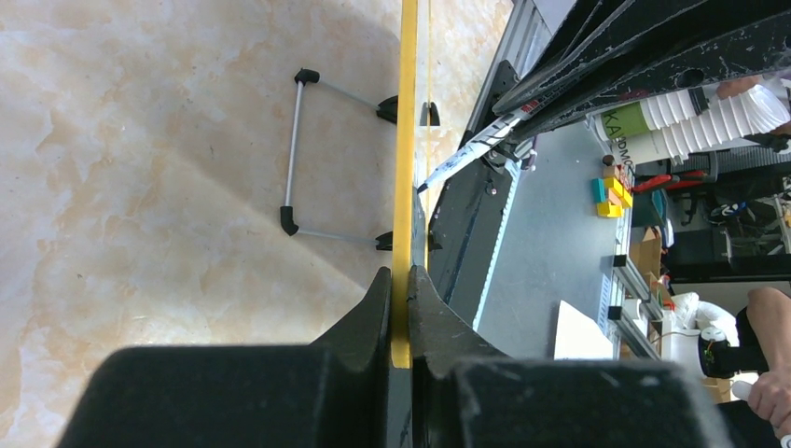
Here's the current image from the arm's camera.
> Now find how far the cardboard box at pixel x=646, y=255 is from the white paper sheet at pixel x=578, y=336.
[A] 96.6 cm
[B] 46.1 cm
[B] 46.1 cm
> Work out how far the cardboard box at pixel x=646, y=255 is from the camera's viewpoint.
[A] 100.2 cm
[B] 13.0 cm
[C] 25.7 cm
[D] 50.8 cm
[A] 100.2 cm
